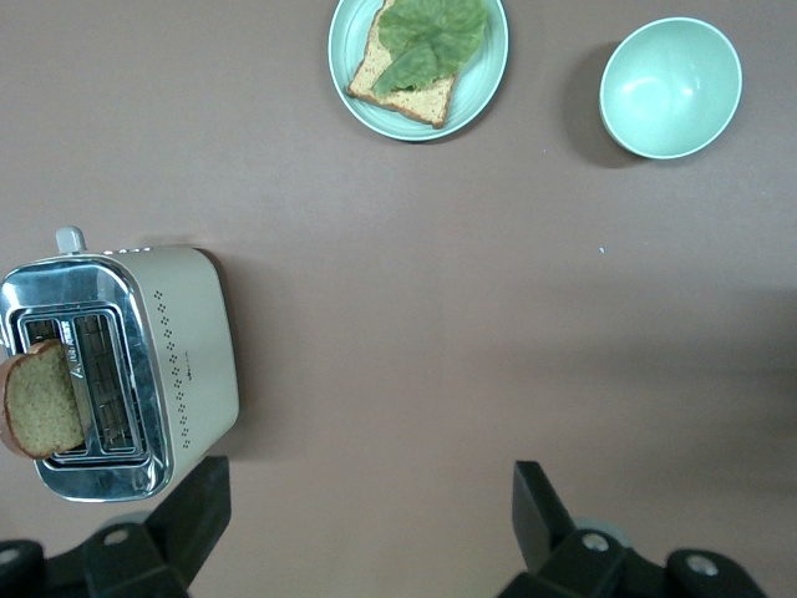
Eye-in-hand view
Q1. In this wrist-cam shot, should you move up or down to point straight at the toaster at x=137, y=317?
A1. up

Q2. How much more must the gripper move forward for its fingers to be level with the toaster at x=137, y=317 (meters)?
A2. around 0.289 m

Q3. Left or right: which way must the jaws travel to line up with the toaster at x=137, y=317?
A3. left

